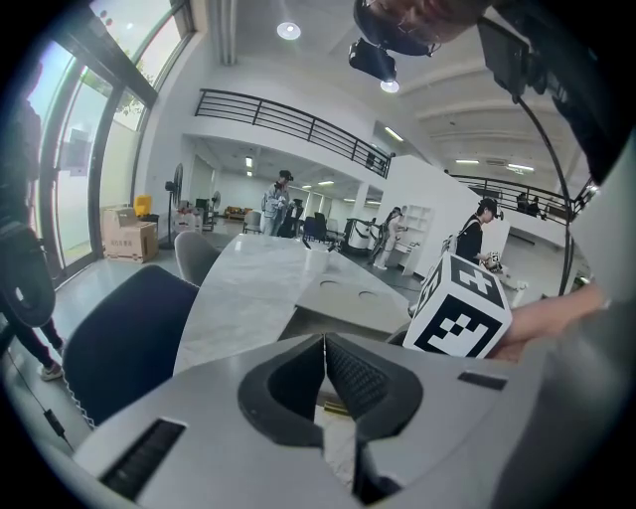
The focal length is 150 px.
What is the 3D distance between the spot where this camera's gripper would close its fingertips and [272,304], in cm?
28.7

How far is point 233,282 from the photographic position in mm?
399

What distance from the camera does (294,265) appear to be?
0.628 metres

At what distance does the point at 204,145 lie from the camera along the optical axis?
10.714 feet

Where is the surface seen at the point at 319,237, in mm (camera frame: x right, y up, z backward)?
(-5, 440, -3304)

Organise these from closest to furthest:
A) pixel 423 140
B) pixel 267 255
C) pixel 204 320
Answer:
pixel 204 320, pixel 267 255, pixel 423 140

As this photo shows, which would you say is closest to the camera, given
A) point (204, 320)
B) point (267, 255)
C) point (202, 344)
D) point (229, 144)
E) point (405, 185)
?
point (202, 344)

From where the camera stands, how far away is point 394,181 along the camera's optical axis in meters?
4.289

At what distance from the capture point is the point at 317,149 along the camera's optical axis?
11.478 ft

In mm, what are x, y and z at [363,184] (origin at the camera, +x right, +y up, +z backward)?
(1401, 2339, -4452)

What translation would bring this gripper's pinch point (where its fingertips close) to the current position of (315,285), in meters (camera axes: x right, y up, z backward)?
(-0.019, -0.025, -0.287)

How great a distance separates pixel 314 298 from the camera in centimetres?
33.3

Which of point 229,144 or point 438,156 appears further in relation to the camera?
point 438,156

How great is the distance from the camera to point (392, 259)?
3956 mm

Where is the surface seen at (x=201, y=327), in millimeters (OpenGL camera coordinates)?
(-229, -137, -229)

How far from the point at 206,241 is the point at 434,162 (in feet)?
28.267

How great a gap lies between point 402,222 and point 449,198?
1.422 m

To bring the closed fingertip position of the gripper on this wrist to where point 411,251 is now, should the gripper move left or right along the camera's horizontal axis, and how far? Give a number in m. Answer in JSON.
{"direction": "right", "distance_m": 2.331}

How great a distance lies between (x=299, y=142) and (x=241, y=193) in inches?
163.01

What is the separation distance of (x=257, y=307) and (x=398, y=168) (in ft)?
18.062

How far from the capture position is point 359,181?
4437 millimetres

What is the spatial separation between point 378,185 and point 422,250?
8.648 feet

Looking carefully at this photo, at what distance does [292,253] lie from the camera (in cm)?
80.3

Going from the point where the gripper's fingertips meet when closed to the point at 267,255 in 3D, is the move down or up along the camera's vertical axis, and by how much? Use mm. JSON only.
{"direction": "up", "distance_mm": 57}

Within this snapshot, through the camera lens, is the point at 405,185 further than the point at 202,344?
Yes

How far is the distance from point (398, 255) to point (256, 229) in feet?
12.304

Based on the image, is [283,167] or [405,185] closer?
[405,185]
